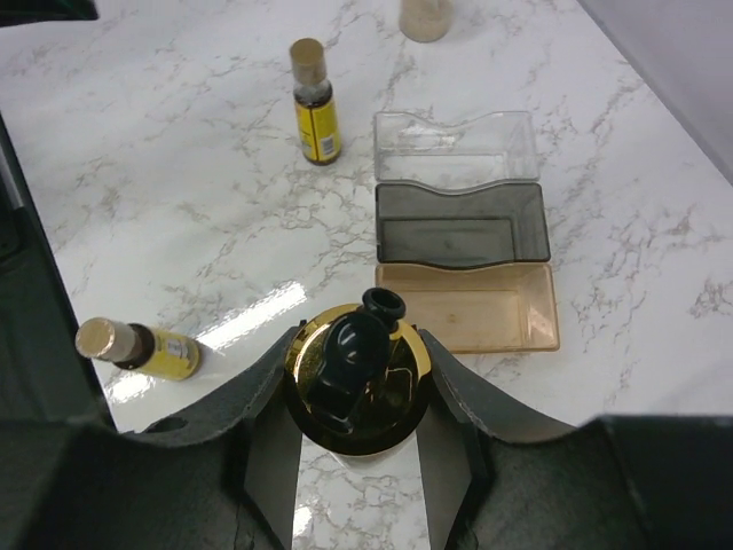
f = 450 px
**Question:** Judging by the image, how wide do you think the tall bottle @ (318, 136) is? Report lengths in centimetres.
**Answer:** 3.4

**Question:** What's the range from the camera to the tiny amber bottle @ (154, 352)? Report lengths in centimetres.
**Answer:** 35.0

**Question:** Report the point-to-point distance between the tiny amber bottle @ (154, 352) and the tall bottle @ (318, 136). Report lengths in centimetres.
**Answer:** 25.5

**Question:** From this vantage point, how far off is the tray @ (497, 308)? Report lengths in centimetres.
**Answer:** 46.1

